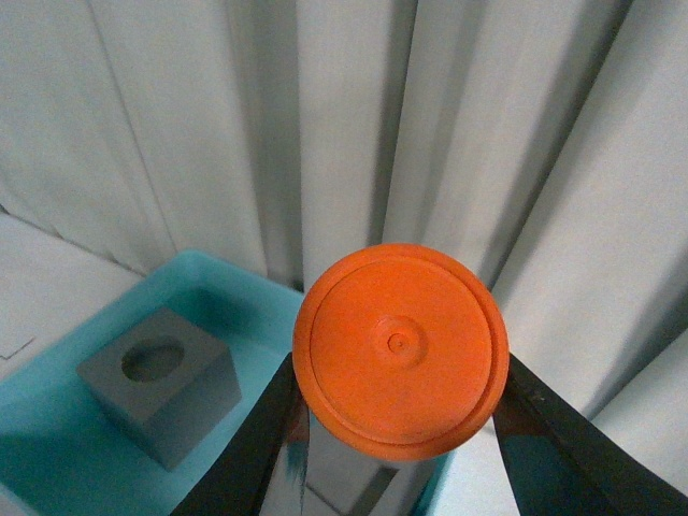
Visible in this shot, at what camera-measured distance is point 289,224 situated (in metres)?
0.382

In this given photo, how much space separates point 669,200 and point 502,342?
198mm

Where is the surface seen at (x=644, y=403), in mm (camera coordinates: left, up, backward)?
(-212, -100, -300)

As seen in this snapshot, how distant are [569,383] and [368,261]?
304mm

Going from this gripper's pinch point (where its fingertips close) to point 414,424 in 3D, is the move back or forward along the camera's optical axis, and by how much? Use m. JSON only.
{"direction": "back", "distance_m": 0.020}

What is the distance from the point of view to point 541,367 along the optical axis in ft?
1.066

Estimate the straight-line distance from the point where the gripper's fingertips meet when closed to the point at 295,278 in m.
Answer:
0.325

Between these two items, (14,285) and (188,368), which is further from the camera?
(14,285)

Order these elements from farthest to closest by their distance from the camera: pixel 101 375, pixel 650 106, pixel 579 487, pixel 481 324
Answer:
1. pixel 101 375
2. pixel 650 106
3. pixel 481 324
4. pixel 579 487

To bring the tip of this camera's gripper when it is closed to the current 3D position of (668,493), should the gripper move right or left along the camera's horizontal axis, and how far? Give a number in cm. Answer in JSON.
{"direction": "right", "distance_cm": 3.7}

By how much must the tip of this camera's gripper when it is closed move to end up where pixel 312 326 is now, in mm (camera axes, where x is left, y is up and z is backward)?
(14, 10, 14)

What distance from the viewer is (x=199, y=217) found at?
40.9cm

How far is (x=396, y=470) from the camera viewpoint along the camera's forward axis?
0.300 metres

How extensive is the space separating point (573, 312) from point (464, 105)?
15.8 centimetres

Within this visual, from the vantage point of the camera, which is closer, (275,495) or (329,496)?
(275,495)

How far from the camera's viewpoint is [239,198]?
371 mm

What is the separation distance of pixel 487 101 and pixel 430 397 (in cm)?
17.8

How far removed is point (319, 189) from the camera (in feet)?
0.974

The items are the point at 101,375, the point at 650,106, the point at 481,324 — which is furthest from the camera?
the point at 101,375

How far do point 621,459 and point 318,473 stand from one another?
26.3 cm

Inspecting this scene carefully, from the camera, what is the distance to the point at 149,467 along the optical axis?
14.05 inches

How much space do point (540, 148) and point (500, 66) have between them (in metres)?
0.055

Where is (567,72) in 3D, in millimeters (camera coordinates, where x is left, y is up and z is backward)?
(-107, 92, -204)

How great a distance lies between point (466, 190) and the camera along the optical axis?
0.816 feet

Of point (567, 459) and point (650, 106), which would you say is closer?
point (567, 459)

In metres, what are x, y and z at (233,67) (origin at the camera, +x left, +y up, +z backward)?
(0.079, 0.140, -0.303)

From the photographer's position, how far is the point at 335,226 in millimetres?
321
